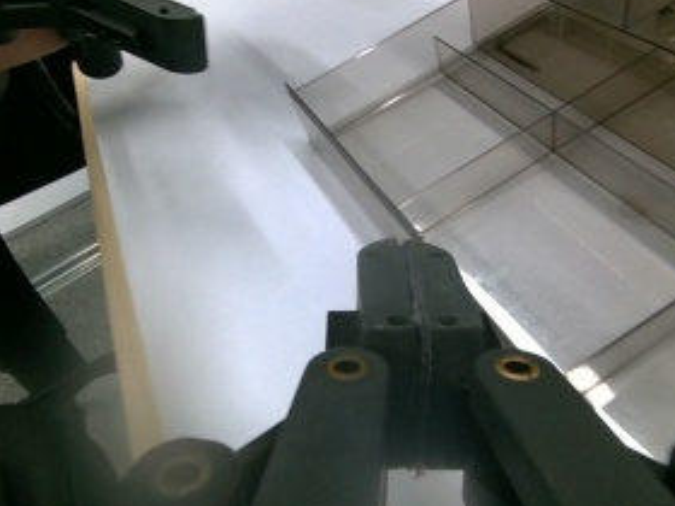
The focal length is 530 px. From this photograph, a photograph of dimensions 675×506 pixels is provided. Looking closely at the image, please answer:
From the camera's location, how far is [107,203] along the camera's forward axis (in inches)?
9.84

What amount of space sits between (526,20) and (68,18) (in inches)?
6.34

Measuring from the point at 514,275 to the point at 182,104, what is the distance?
0.203 meters

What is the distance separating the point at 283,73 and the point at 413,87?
0.249 ft

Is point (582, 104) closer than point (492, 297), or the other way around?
point (492, 297)

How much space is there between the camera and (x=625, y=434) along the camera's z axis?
0.122 meters

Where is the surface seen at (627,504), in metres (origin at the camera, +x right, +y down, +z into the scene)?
(0.026, 0.023, 0.046)

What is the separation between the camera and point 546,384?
2.49 inches

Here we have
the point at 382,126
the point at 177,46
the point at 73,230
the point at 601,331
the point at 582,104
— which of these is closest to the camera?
the point at 601,331

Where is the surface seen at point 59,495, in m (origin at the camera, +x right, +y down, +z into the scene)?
(-0.136, 0.118, 0.258)

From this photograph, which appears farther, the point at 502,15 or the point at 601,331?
the point at 502,15

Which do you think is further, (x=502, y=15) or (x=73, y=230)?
(x=73, y=230)

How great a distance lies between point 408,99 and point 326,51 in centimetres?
7.0

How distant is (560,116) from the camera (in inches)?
7.43

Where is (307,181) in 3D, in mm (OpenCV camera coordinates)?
(-12, -29, 212)

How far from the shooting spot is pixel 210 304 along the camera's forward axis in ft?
0.612

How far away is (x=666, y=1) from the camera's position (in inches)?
5.45

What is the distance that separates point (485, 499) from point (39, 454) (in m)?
0.285

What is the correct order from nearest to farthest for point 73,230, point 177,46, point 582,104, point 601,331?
1. point 601,331
2. point 177,46
3. point 582,104
4. point 73,230

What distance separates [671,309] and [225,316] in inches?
5.21

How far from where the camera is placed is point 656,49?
158 millimetres

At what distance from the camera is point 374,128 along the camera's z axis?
0.724 ft

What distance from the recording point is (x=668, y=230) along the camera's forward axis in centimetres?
15.2
